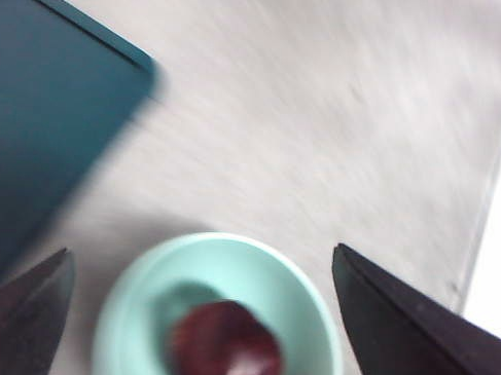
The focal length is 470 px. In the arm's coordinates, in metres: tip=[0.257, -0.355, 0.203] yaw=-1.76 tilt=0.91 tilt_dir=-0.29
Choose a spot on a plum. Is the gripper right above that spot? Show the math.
Plum: at (227, 348)
Where the gripper would land: (173, 346)
Error right in the image ~ 0.026 m
Error up in the image ~ -0.004 m
Image right, in the arm's axes = (cos(yaw), sin(yaw)) = (cos(-1.76), sin(-1.76)) = (-0.188, -0.982)
Image up, in the arm's axes = (-sin(yaw), cos(yaw)) = (0.982, -0.188)
Move = error right * image right + error up * image up = 0.026 * (-0.188, -0.982) + (-0.004) * (0.982, -0.188) = (-0.009, -0.025) m
New position = tip + move = (0.257, -0.355) + (-0.009, -0.025) = (0.248, -0.380) m
Length of the move = sqrt((-0.009)**2 + (-0.025)**2) = 0.027 m
Lined up (within 0.02 m)? 0.027 >= 0.02, so no
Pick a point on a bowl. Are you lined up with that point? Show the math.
Bowl: at (137, 312)
Where the gripper would land: (173, 346)
Error right in the image ~ -0.021 m
Error up in the image ~ 0.023 m
Image right, in the arm's axes = (cos(yaw), sin(yaw)) = (cos(-1.76), sin(-1.76)) = (-0.188, -0.982)
Image up, in the arm's axes = (-sin(yaw), cos(yaw)) = (0.982, -0.188)
Move = error right * image right + error up * image up = -0.021 * (-0.188, -0.982) + 0.023 * (0.982, -0.188) = (0.027, 0.016) m
New position = tip + move = (0.257, -0.355) + (0.027, 0.016) = (0.284, -0.339) m
Length of the move = sqrt(0.027**2 + 0.016**2) = 0.031 m
Lined up (within 0.02 m)? 0.031 >= 0.02, so no
